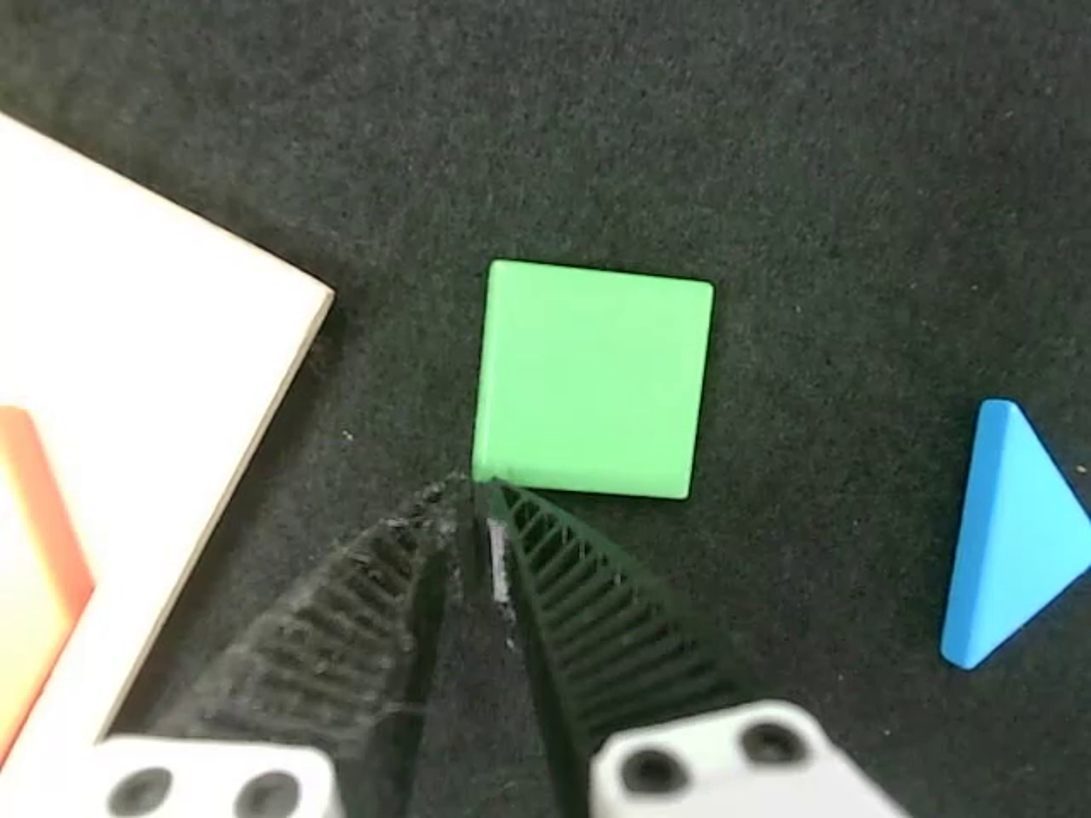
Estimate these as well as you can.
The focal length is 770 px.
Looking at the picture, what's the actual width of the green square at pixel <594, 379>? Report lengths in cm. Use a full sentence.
The physical width of the green square at pixel <594, 379> comes out to 3.7 cm.
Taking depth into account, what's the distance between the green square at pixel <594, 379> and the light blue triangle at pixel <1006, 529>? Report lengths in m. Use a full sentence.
The real-world distance between the green square at pixel <594, 379> and the light blue triangle at pixel <1006, 529> is approximately 0.078 m.
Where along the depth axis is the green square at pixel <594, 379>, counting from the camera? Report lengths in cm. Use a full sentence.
In camera coordinates, the green square at pixel <594, 379> has a depth of 12.5 cm.
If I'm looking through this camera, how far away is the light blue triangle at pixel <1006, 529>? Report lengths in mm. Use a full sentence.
In camera coordinates, the light blue triangle at pixel <1006, 529> has a depth of 136 mm.
